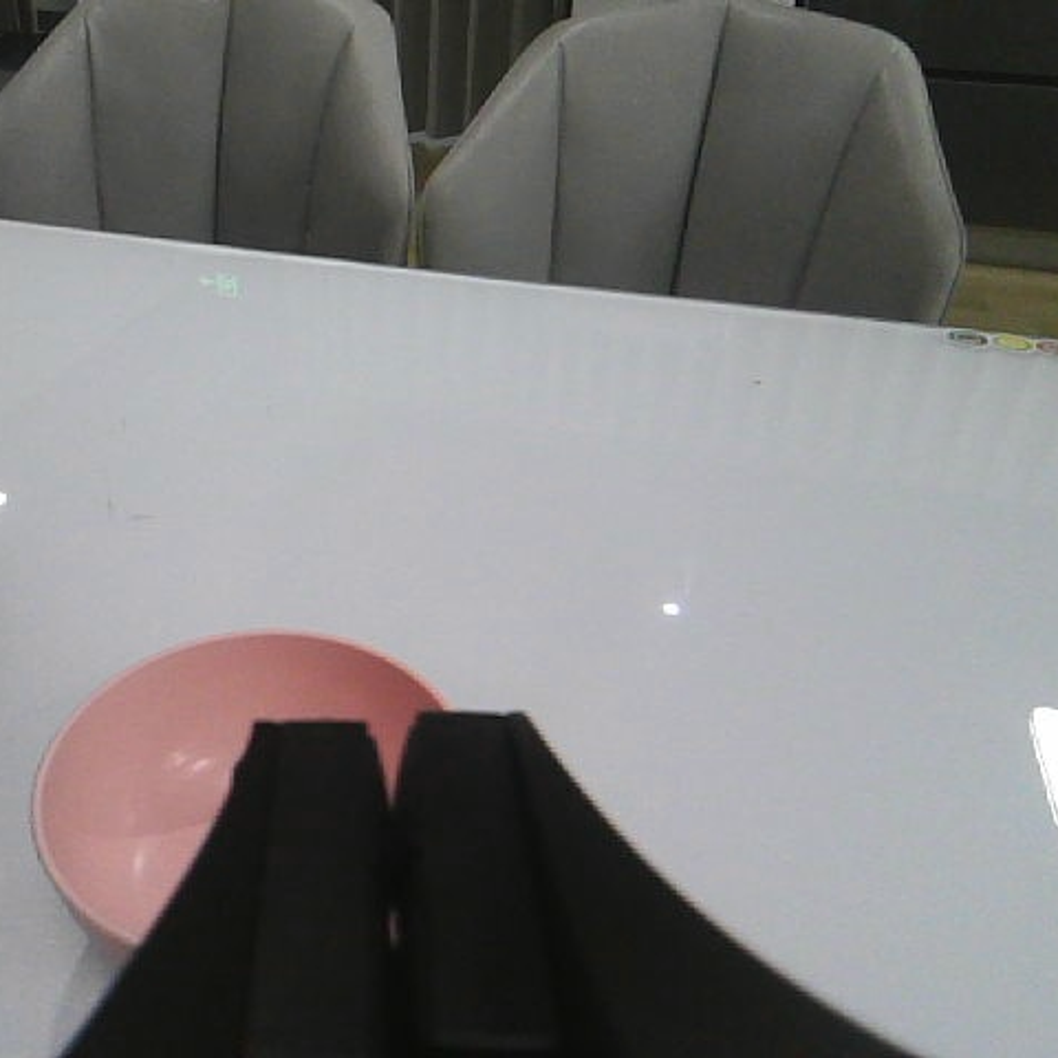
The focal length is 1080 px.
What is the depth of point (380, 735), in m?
0.381
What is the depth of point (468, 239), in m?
1.008
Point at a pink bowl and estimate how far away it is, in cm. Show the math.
Position in the image: (135, 772)
Opposite edges: (44, 861), (378, 653)
Apparent size = √((378 - 44)² + (861 - 653)²) = 393 px
Actual size ≈ 13.0 cm
Depth = focal length · actual size / apparent size = 1080 · 13.0 / 393 = 35.7 cm
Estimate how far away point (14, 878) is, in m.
0.370
